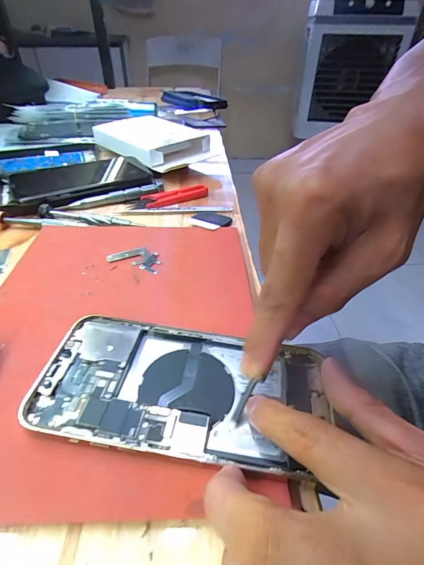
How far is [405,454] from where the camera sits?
138 mm

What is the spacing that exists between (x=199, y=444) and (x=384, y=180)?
148 millimetres

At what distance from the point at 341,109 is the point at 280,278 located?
5.876ft

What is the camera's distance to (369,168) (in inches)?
5.36

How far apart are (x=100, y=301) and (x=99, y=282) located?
0.022m

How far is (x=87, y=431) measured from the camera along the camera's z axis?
0.520 ft

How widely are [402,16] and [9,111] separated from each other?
1.582 m

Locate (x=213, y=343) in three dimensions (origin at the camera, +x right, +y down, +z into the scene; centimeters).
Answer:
(0.1, 4.0, 21.0)

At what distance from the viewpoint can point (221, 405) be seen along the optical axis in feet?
0.583

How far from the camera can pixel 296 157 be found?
6.14 inches

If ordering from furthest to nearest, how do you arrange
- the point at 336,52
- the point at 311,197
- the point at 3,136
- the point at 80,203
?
the point at 336,52
the point at 3,136
the point at 80,203
the point at 311,197

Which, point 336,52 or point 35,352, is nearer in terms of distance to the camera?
point 35,352

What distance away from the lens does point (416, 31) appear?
139.9 centimetres

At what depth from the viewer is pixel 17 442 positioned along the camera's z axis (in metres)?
0.157

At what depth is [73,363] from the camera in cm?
19.0

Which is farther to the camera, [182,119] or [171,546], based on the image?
[182,119]

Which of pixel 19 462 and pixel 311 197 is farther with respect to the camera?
pixel 19 462

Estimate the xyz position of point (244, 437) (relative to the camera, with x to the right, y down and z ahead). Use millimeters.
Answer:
(17, 80, 165)

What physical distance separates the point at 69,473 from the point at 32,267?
17.9cm

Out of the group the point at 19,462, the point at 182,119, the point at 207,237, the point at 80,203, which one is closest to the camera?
the point at 19,462

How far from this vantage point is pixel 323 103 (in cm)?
156.4

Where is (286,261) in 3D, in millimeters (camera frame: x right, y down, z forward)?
(33, -9, 140)

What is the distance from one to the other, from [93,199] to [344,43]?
1490 millimetres
